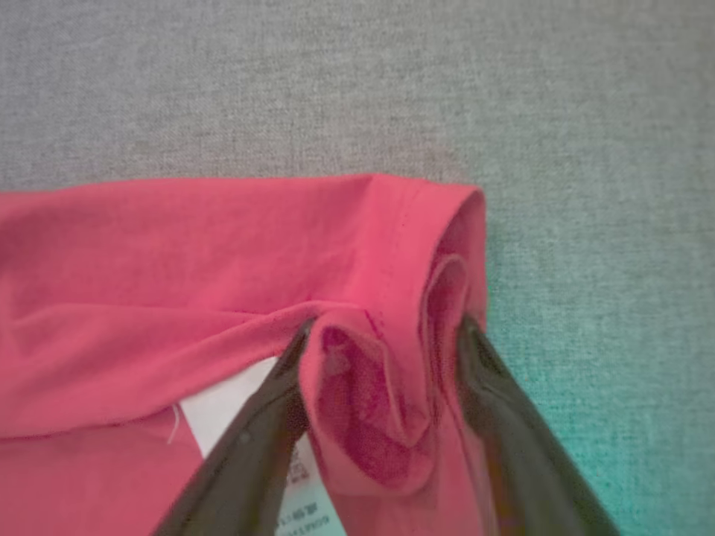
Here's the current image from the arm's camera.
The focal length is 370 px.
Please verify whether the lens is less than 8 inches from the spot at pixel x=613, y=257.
yes
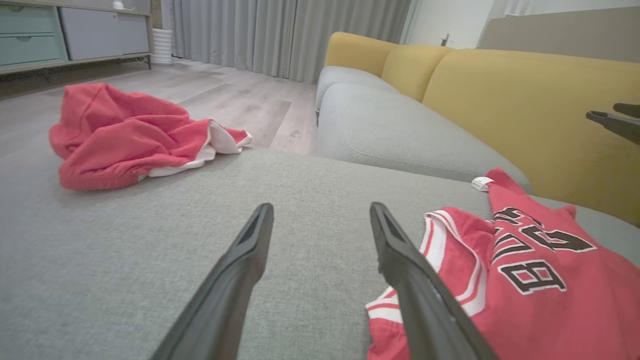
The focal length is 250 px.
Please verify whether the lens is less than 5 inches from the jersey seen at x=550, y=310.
no
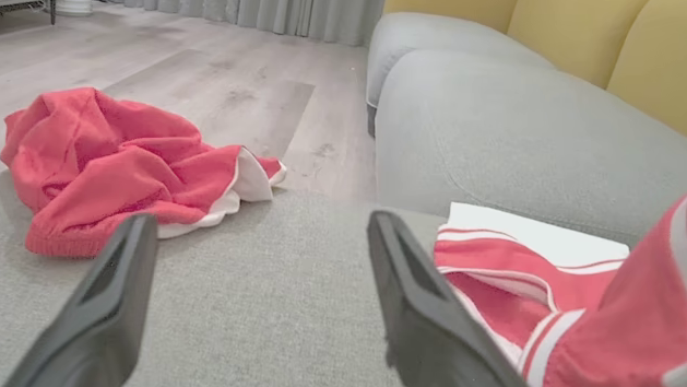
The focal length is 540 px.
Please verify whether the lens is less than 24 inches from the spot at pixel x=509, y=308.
yes
